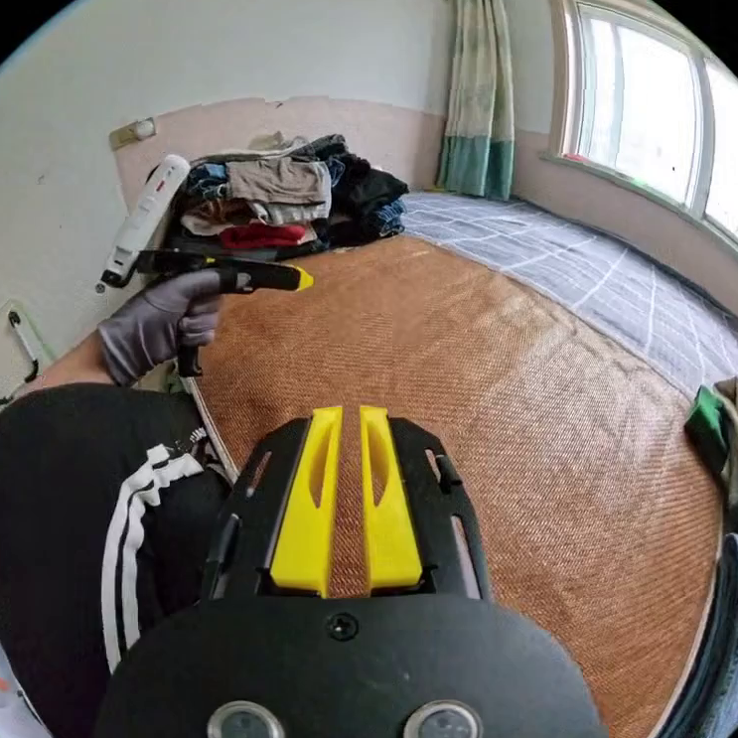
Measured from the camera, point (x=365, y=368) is 36.3 centimeters away.
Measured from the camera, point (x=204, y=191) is 42.5 centimeters away.
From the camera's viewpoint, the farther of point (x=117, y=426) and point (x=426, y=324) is point (x=426, y=324).
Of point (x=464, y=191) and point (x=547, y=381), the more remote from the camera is point (x=464, y=191).
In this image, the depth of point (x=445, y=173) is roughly 167.0 centimeters.
